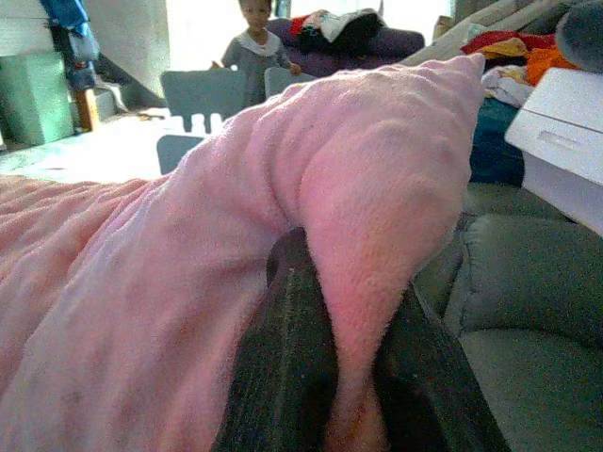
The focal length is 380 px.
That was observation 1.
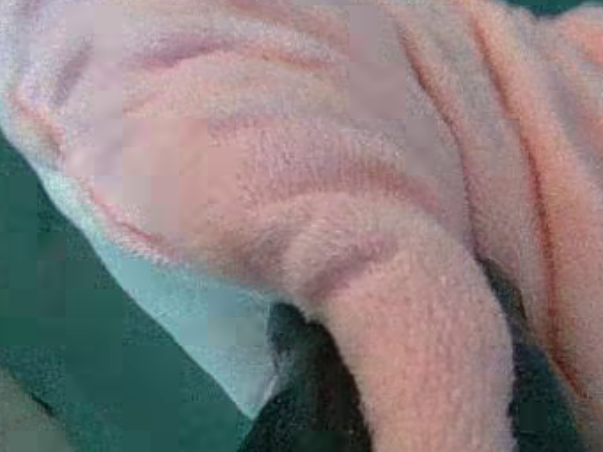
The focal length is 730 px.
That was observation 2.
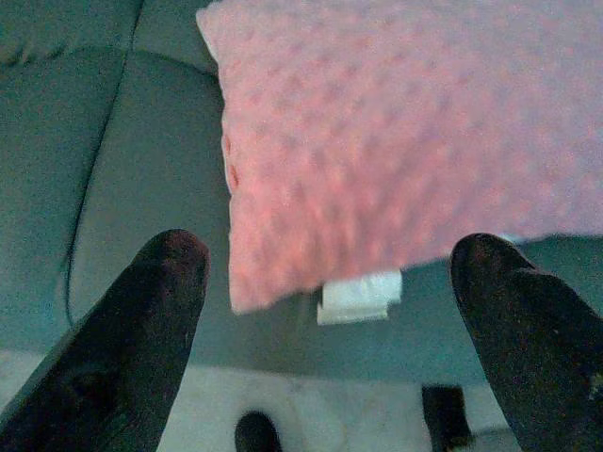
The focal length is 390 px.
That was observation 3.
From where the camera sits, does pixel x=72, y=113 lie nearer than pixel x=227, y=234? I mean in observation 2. no
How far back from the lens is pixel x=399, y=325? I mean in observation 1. approx. 6.3cm
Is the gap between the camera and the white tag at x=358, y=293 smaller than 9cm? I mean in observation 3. no
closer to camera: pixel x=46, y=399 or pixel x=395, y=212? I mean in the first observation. pixel x=395, y=212
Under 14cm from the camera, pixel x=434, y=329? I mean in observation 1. yes
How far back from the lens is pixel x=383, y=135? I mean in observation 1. approx. 8.4cm
